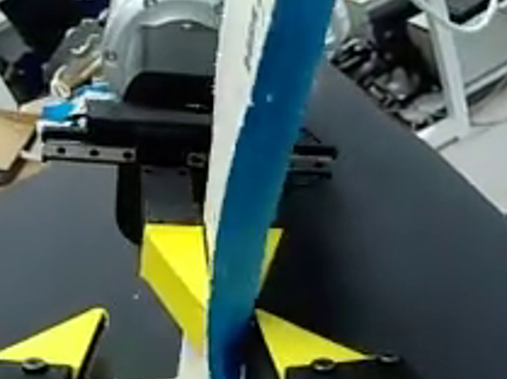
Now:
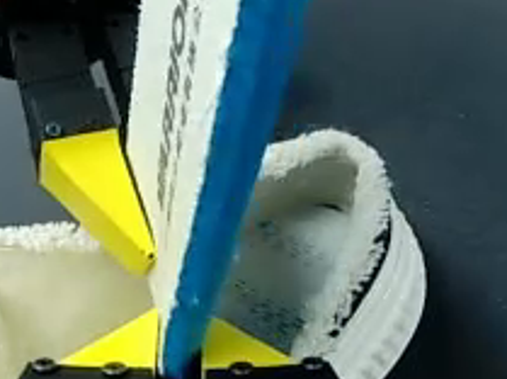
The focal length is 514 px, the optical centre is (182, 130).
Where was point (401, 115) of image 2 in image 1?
[392, 340]
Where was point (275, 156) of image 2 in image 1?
hidden
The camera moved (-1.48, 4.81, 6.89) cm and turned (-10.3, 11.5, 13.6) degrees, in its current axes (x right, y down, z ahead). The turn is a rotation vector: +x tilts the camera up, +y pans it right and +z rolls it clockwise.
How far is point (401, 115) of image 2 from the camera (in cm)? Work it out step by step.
In image 1: (392, 340)
Lens distortion: too large to triangulate
Estimated depth ~ 20.2 cm
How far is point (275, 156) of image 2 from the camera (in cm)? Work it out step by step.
In image 1: hidden, so can't triangulate
Estimated depth ~ 16.4 cm
